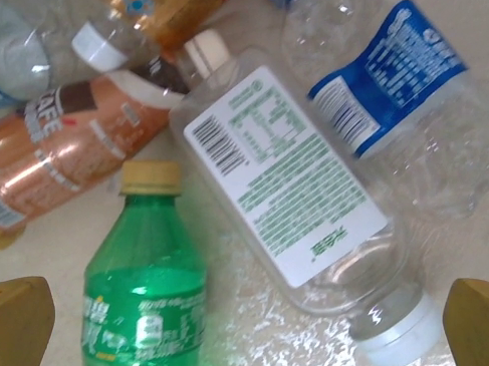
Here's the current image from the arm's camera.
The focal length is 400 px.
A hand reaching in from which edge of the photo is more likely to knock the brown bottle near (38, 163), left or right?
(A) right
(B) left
(B) left
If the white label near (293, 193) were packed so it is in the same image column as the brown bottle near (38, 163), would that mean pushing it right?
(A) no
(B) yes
(A) no
